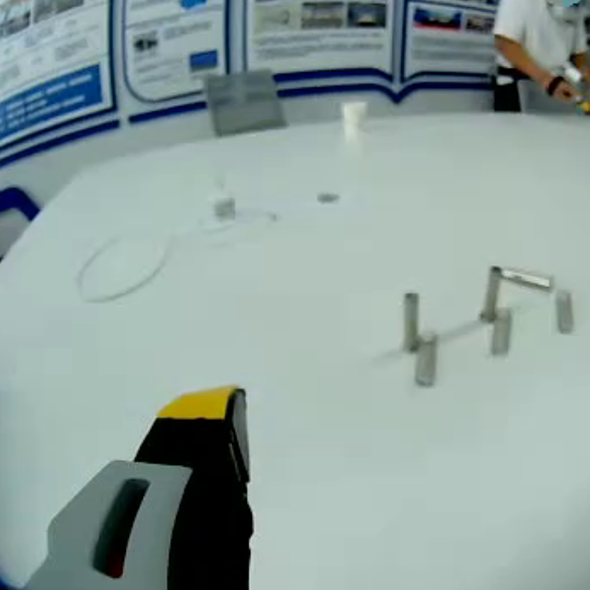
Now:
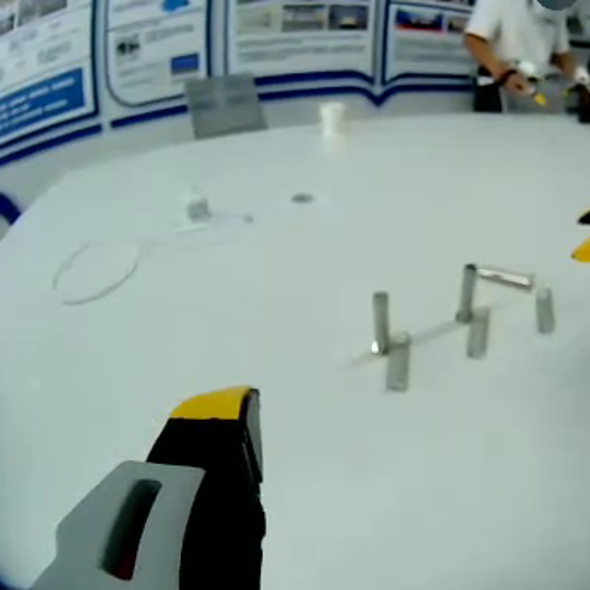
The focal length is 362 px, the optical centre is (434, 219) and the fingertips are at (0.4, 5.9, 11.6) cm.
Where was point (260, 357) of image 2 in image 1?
[286, 354]
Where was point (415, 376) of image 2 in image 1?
[441, 373]
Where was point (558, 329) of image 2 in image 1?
[576, 329]
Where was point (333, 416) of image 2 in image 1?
[360, 411]
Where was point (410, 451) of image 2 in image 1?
[435, 444]
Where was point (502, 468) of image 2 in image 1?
[521, 461]
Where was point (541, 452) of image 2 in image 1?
[558, 447]
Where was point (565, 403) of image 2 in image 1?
[582, 400]
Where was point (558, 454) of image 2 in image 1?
[574, 449]
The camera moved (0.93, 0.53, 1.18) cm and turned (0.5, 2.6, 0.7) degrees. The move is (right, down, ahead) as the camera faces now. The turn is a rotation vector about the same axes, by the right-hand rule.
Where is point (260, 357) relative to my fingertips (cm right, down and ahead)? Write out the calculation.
Same point in image 1: (286, 354)
Lens distortion: too large to triangulate
Depth ≈ 26.2 cm
Right of the camera ≈ -14.5 cm
Down from the camera ≈ 11.5 cm
Offset = (right, down, depth) − fingertips = (-14.5, 11.5, 26.2) − (0.4, 5.9, 11.6) = (-14.9, 5.6, 14.6) cm
If I closed now, would that point be between the fingertips? no
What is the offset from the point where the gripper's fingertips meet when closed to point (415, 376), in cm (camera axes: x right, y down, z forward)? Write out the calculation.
Same point in image 1: (441, 373)
Lens distortion: too large to triangulate
Depth ≈ 26.5 cm
Right of the camera ≈ -1.4 cm
Down from the camera ≈ 12.3 cm
Offset = (right, down, depth) − fingertips = (-1.4, 12.3, 26.5) − (0.4, 5.9, 11.6) = (-1.8, 6.4, 14.9) cm
If I closed now, would that point be between the fingertips? no
